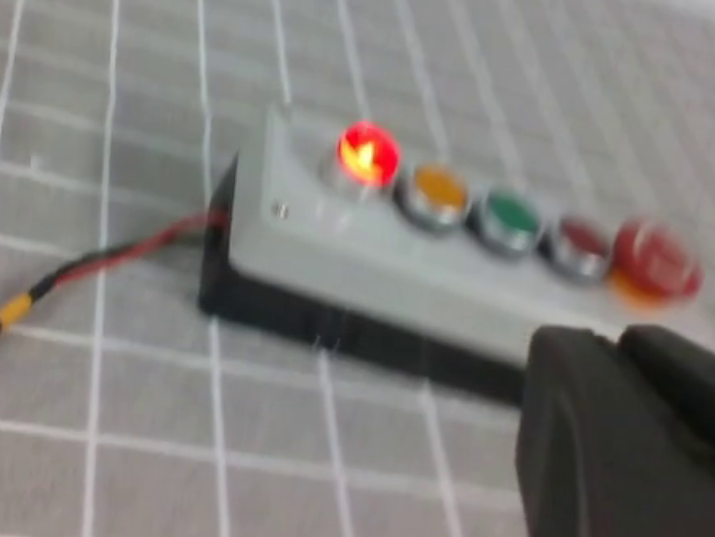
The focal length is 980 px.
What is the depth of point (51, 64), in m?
0.458
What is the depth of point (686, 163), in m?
0.630
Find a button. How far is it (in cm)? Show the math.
Position in the image: (430, 197)
Endpoints: (415, 171), (453, 227)
Apparent size = sqrt((453 - 415)**2 + (227 - 171)**2) = 68 px
True size ~ 2.6 cm
Distance = focal length * true size / apparent size = 980 * 2.6 / 68 = 37.5 cm
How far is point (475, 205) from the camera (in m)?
0.387
